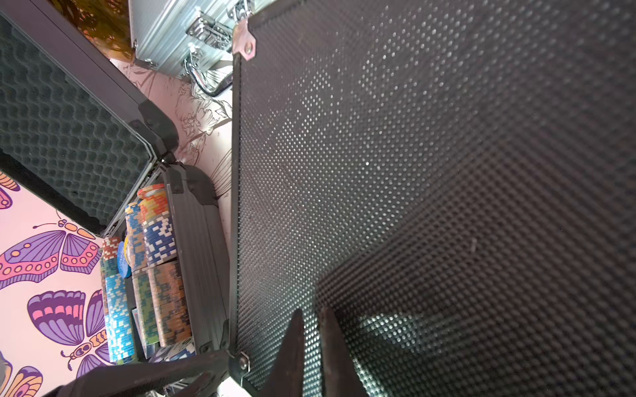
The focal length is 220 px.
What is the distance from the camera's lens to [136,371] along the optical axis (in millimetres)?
132

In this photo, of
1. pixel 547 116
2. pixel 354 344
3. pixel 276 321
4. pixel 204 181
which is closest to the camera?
pixel 547 116

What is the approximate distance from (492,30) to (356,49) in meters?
0.041

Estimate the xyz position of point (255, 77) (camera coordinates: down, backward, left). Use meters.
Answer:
(-0.059, -0.119, 0.031)

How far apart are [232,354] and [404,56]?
0.557ft

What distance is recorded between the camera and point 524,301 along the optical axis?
5.9 cm

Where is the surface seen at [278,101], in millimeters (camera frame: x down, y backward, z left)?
(-43, -110, 17)

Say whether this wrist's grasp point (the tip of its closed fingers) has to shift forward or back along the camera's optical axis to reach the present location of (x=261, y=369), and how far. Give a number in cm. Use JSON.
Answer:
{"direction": "forward", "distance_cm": 2.7}

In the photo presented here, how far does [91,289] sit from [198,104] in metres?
0.622

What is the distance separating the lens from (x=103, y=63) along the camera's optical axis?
8.58 inches

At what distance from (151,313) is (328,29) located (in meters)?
0.294

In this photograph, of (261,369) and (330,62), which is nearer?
(330,62)

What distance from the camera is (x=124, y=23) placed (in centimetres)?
31.3

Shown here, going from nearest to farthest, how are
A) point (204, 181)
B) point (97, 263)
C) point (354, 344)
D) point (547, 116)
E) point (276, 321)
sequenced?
point (547, 116)
point (354, 344)
point (276, 321)
point (204, 181)
point (97, 263)

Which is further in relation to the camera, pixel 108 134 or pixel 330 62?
pixel 108 134

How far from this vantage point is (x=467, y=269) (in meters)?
0.066

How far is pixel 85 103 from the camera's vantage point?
0.819 feet

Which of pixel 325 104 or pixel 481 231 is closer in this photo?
pixel 481 231

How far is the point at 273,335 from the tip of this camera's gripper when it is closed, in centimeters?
3.5

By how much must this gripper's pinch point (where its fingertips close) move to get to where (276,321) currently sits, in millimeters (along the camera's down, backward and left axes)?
(11, -21, 20)

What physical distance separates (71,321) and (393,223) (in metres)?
0.833

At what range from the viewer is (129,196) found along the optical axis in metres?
0.296

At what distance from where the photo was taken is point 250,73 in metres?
0.122

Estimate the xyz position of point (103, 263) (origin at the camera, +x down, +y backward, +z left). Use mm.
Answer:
(102, -357, 334)

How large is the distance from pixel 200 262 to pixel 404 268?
0.685ft

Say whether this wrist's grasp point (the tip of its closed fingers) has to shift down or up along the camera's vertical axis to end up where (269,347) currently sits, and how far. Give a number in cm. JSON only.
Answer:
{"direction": "down", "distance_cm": 2.5}

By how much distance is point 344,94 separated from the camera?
0.288 ft
